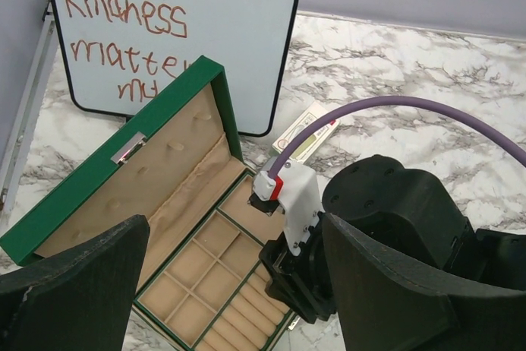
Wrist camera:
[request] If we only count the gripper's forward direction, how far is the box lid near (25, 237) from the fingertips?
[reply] 4.0 cm
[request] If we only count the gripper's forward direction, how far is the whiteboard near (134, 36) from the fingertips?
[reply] 33.2 cm
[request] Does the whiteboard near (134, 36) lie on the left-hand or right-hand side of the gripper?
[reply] Left
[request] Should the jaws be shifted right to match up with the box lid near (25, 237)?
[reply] No
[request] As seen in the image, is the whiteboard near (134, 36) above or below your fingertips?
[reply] Above
